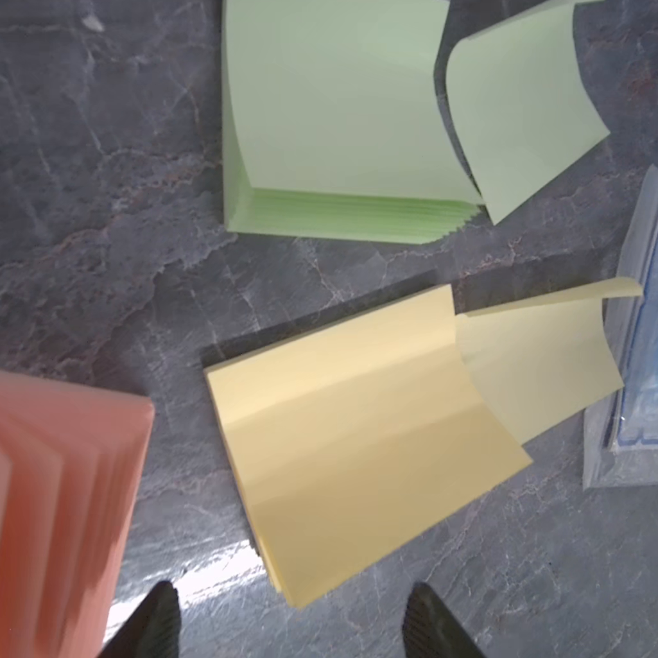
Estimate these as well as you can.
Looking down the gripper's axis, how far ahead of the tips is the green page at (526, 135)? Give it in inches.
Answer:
5.4 in in the pointing direction.
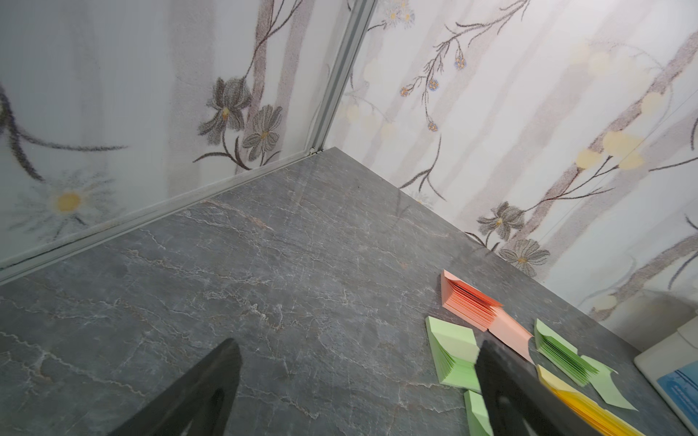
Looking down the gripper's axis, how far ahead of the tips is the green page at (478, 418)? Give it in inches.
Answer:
2.9 in in the pointing direction.
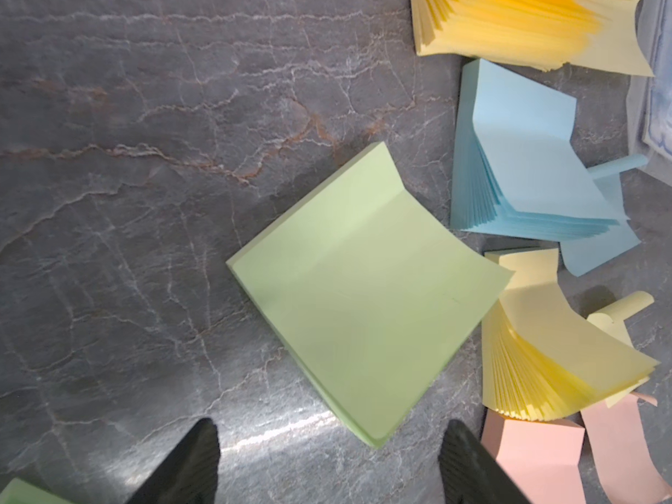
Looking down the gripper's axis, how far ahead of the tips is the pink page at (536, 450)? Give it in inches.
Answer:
2.5 in in the pointing direction.
